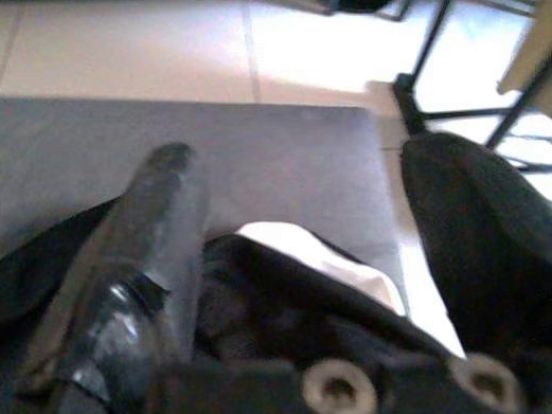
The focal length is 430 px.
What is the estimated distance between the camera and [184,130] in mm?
389

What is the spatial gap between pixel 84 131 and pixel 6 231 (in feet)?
0.360

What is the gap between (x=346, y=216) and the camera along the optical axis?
369 millimetres

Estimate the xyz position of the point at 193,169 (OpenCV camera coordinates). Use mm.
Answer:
(-17, -7, 84)

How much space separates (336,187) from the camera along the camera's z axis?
1.255 ft

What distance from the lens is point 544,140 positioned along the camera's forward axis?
0.919 meters

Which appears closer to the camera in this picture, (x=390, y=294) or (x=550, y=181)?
(x=390, y=294)

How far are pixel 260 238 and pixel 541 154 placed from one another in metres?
0.850

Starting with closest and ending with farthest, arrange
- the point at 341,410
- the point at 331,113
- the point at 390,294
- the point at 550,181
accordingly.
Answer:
the point at 341,410 → the point at 390,294 → the point at 331,113 → the point at 550,181

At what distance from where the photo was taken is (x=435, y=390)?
2.24 inches

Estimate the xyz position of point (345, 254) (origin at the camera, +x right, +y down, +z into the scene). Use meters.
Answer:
(0.054, 0.037, 0.336)

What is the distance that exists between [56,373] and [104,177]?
31.3 centimetres

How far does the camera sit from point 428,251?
0.298 feet

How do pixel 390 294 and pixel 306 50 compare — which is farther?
pixel 306 50

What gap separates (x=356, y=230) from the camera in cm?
36.4

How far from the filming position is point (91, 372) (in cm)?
6.2

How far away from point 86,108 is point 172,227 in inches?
14.67

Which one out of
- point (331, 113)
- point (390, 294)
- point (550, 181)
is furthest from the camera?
point (550, 181)

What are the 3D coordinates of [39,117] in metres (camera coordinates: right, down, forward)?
(-0.217, -0.082, 0.379)

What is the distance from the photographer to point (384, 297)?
308 mm

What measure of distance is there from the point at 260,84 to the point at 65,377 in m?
0.959

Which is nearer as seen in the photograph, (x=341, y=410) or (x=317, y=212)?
(x=341, y=410)

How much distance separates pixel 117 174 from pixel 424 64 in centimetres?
73.0
